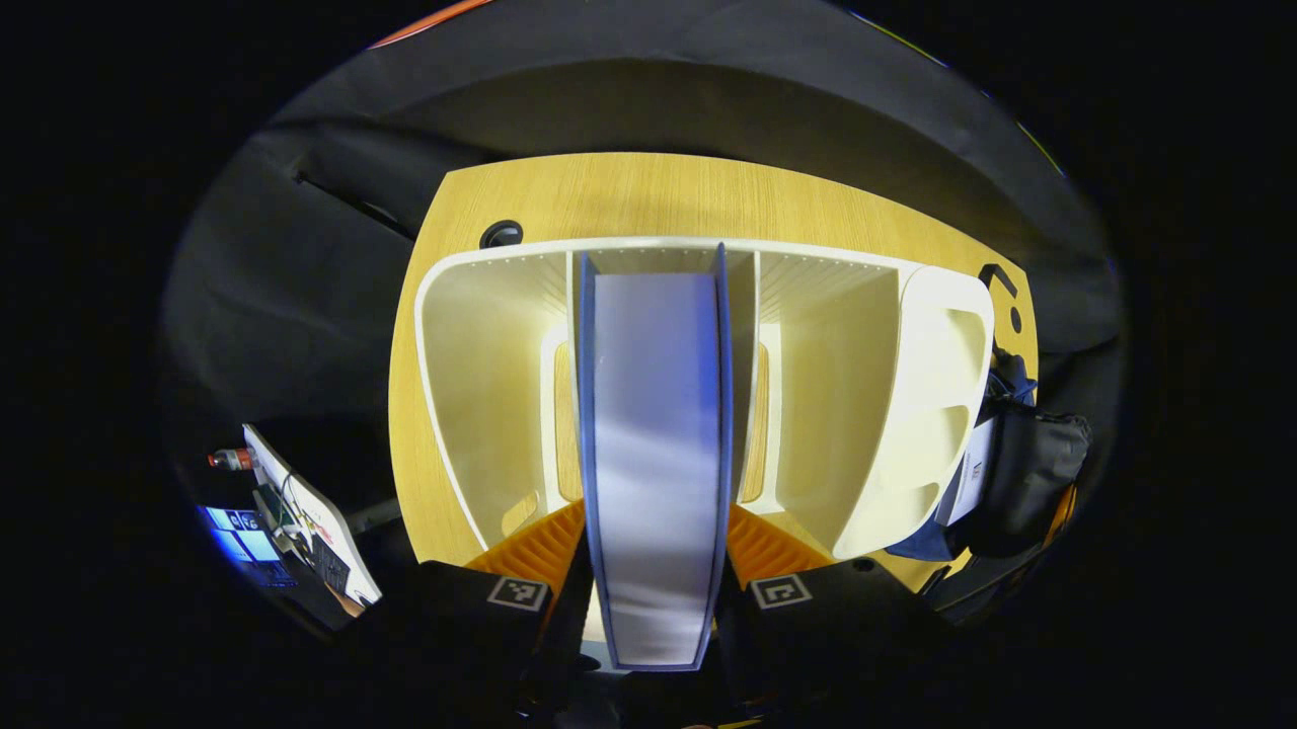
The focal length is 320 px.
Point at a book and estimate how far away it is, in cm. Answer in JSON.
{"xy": [658, 446], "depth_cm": 10.0}
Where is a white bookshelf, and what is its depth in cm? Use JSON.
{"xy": [475, 386], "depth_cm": 17.8}
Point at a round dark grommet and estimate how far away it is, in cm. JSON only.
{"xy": [501, 234], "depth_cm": 30.3}
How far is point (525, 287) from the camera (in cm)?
17.0
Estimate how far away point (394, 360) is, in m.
0.295
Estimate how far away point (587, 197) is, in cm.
30.4
